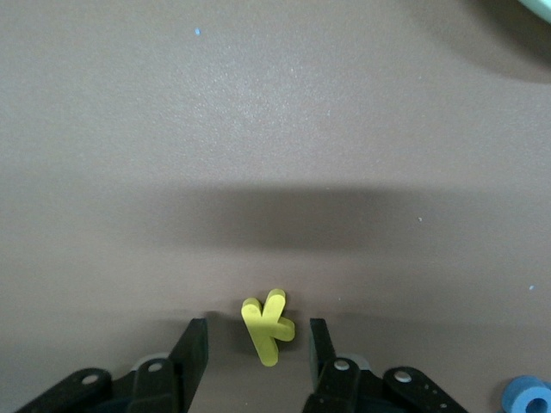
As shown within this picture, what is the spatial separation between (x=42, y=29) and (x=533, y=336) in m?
0.273

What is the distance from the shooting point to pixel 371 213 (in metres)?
0.157

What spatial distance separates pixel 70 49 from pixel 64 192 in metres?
0.065

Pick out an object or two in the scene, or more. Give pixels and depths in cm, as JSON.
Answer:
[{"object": "counter", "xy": [275, 129], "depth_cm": 15.2}]

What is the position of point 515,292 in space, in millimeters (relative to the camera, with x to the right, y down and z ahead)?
(115, 40, 161)

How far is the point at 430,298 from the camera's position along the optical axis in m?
0.162

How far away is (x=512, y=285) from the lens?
0.526 ft

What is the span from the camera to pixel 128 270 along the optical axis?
0.163 meters

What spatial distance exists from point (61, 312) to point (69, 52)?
12.5 cm

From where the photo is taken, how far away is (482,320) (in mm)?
163

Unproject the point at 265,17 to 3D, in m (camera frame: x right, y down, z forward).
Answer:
(-0.006, -0.085, 0.146)

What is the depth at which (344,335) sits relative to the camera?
0.165 metres

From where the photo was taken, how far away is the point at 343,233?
6.23 inches

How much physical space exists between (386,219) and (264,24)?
0.342 ft

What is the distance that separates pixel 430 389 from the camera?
10.0cm
